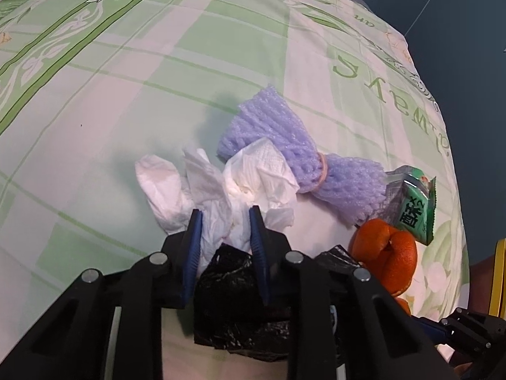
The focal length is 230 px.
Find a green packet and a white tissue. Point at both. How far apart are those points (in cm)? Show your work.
Green packet: at (409, 206), depth ≈ 13.1 cm
White tissue: at (258, 176), depth ≈ 12.5 cm
Difference in the image plane ≈ 13.0 cm
Depth difference = 13.1 − 12.5 = 0.6 cm
Straight-line distance = √(difference in the image plane² + depth difference²) = √(13.0² + 0.6²) = 13.0 cm
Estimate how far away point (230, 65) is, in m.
0.216
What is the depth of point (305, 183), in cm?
14.5
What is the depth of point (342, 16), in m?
0.416
